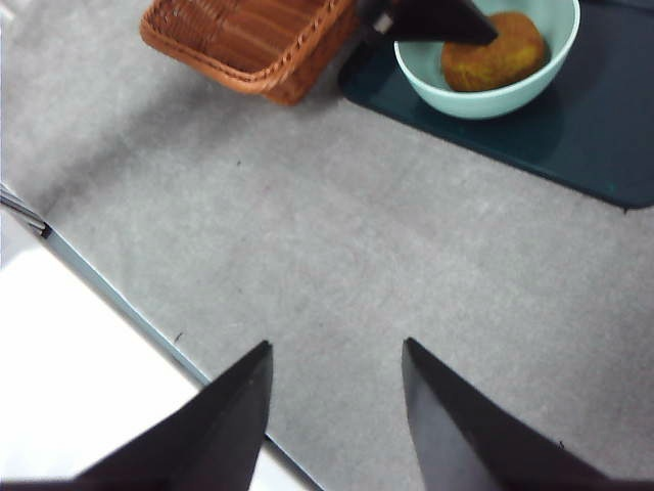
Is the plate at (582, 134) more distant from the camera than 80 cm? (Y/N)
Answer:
N
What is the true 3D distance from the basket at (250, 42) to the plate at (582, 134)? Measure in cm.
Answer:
About 31.3 cm.
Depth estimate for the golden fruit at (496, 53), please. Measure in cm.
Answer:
31.7 cm, roughly.
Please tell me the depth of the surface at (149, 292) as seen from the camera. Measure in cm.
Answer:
Close to 38.9 cm.
